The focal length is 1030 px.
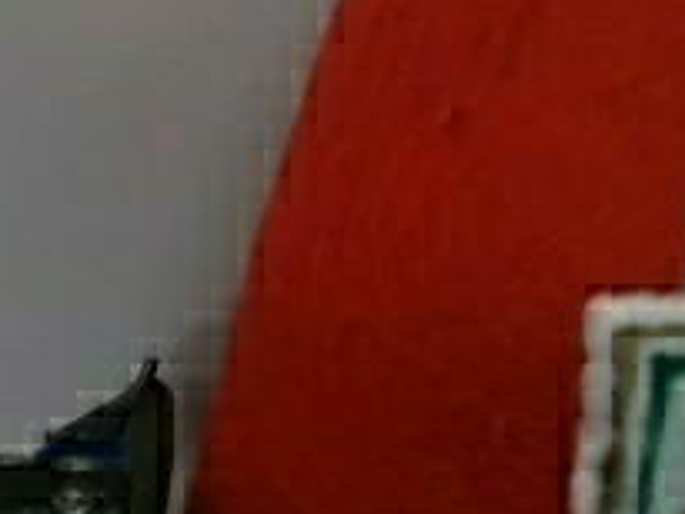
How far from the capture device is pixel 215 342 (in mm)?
169

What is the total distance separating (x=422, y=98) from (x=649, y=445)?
5.5 centimetres

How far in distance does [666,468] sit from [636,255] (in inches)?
1.09

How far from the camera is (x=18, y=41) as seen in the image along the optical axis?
15.4 cm

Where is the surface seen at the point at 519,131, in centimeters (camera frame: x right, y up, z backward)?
(2.4, 1.7, -14.7)

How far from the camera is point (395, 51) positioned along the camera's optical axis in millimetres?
151

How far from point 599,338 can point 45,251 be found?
0.09 metres

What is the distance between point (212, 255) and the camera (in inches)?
6.58

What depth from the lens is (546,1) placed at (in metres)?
0.15

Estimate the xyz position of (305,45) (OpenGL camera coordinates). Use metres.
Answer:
(-0.006, 0.034, -0.162)

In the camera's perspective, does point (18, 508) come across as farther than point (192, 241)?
No

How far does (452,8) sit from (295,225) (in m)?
0.04

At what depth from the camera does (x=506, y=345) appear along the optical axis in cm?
14.8

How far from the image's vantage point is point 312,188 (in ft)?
0.51

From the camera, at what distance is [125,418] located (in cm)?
13.6

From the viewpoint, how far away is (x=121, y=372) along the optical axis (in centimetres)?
16.8

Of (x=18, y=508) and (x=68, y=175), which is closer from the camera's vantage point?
(x=18, y=508)

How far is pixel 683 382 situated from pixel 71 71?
98mm

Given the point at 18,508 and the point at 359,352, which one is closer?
the point at 18,508

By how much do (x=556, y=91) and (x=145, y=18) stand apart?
0.204 feet

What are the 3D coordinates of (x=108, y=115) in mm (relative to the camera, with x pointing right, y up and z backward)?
(-37, 22, -159)
